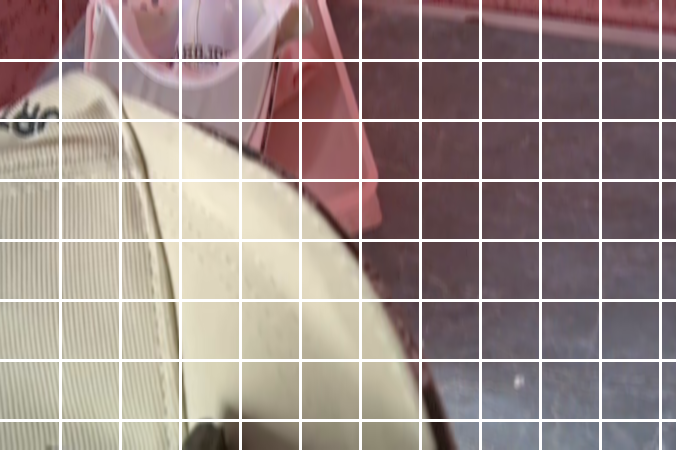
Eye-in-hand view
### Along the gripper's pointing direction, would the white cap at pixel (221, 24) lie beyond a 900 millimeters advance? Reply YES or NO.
NO

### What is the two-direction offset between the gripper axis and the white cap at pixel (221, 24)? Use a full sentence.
To line the gripper up with the white cap at pixel (221, 24), it should move 98 millimeters left and 34 millimeters up.

